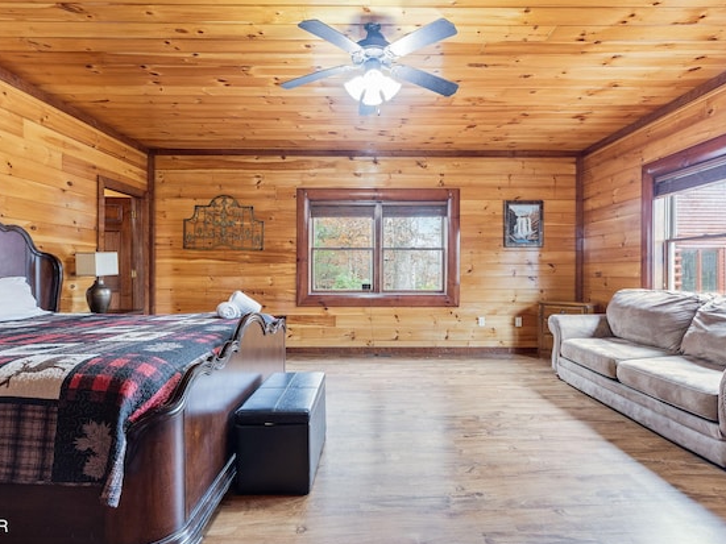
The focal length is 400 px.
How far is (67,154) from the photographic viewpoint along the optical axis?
3.75 metres

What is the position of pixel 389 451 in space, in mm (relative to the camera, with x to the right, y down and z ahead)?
(162, 1083, 2423)

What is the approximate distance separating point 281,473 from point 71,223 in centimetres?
329

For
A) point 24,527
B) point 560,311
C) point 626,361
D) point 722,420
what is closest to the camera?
point 24,527

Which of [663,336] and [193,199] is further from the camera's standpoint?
[193,199]

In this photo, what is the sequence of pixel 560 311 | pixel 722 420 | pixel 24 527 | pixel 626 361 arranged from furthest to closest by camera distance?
pixel 560 311
pixel 626 361
pixel 722 420
pixel 24 527

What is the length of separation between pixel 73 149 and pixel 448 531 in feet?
14.3

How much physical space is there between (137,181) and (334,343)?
302 centimetres

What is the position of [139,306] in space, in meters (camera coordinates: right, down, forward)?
(-2.69, 0.41, 4.89)

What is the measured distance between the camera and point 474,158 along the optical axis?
16.4ft

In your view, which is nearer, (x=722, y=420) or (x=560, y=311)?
(x=722, y=420)

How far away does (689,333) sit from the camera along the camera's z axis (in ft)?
9.73

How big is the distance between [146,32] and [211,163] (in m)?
2.52

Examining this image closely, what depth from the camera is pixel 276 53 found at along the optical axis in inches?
110

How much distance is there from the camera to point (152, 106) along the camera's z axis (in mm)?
3705

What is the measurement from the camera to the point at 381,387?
3.66 metres

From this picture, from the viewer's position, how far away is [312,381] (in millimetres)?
2456

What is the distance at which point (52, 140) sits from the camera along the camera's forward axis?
3.57 m

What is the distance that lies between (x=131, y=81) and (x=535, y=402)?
417 cm

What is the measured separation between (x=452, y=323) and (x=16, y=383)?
4329 mm

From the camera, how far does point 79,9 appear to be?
7.69ft

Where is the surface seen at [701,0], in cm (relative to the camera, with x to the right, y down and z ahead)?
(190, -152, 221)

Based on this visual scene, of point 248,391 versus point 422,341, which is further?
point 422,341
